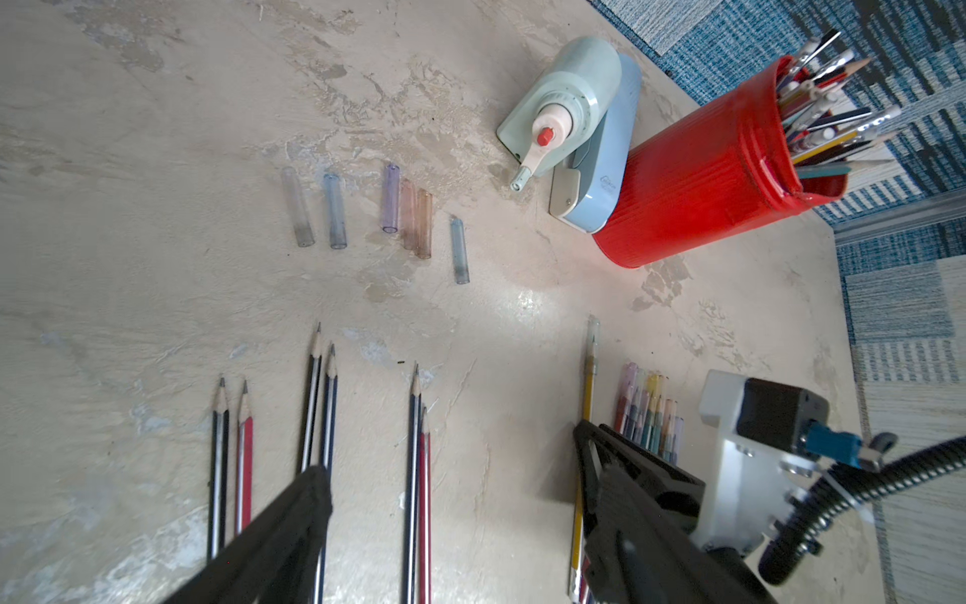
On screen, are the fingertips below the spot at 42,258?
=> yes
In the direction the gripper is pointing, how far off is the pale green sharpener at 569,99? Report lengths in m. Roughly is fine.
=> 0.20 m
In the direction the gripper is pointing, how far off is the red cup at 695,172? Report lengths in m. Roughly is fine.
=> 0.19 m
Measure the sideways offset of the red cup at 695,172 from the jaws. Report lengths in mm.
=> right: 166 mm
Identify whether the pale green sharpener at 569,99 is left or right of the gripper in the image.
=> right
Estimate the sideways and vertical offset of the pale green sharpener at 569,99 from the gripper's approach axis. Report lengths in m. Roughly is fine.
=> right: 0.07 m / up: 0.09 m
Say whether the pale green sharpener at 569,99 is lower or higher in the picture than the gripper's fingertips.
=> higher
